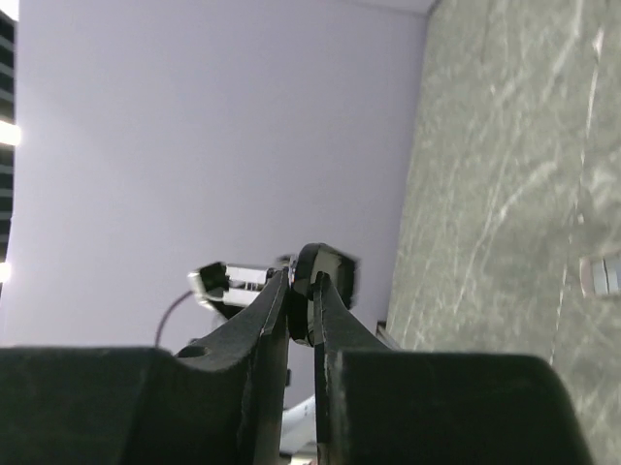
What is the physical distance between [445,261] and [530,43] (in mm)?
311

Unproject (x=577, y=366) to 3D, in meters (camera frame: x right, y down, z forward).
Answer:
(0.217, 0.114, 0.314)

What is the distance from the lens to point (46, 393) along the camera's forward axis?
0.103 ft

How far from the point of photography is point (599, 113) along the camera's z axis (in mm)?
328

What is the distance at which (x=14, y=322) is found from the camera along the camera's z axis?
0.82m

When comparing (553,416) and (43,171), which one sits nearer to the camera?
(553,416)

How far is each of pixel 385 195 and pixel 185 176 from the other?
45.0 centimetres

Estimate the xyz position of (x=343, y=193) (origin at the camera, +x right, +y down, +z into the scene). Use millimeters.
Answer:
(58, -84, 870)

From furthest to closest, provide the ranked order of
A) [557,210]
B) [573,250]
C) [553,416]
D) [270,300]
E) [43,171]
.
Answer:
1. [43,171]
2. [557,210]
3. [573,250]
4. [270,300]
5. [553,416]

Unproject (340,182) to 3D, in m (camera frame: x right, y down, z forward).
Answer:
(0.051, -0.109, 0.869)

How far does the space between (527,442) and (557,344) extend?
0.38 metres

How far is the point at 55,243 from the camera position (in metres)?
0.82

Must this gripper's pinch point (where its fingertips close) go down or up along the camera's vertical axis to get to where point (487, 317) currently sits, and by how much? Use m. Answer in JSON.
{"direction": "down", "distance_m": 0.086}

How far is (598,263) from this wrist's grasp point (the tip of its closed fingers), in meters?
0.28

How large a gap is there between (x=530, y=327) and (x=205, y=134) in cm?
72.4

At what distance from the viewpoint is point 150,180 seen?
83.4 centimetres

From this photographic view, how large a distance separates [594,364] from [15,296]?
1.02 meters

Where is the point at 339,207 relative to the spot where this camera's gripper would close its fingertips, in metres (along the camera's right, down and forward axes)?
(0.054, -0.070, 0.720)

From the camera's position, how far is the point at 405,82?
877mm

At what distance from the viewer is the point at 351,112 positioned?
868 mm

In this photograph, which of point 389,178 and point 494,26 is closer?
point 494,26

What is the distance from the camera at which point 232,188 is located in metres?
0.85

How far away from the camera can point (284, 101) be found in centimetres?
85.6

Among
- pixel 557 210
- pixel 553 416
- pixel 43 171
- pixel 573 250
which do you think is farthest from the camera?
pixel 43 171

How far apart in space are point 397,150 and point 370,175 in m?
0.09

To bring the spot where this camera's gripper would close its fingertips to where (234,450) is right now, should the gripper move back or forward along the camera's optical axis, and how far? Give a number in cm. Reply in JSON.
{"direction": "back", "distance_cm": 9.7}

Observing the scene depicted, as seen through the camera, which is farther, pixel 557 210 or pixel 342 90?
pixel 342 90
